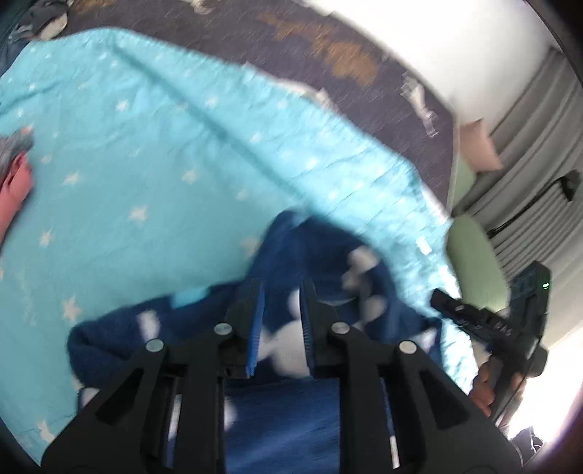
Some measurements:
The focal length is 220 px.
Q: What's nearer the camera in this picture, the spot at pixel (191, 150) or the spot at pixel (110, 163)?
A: The spot at pixel (110, 163)
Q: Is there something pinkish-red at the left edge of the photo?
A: Yes, there is.
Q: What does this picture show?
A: A robot gripper's dark jaws are in front of a crumpled navy cloth with white patches, lying on a turquoise sheet scattered with small pale shapes.
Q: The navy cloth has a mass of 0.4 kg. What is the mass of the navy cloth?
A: 0.4 kg
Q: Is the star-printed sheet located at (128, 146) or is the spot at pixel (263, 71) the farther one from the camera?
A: The spot at pixel (263, 71)
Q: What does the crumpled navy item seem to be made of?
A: It seems to be made of soft fabric.
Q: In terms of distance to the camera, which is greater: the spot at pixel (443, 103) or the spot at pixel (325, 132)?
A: The spot at pixel (443, 103)
